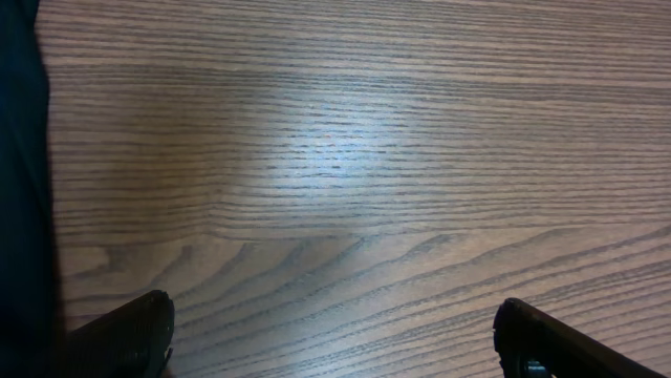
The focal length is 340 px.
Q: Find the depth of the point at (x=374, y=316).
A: 0.201 meters
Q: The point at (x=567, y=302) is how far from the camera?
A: 0.227 meters
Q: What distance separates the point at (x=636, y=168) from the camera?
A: 0.229 meters
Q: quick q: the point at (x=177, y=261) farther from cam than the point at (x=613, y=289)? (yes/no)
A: no
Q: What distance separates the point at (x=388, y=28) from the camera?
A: 0.188 meters
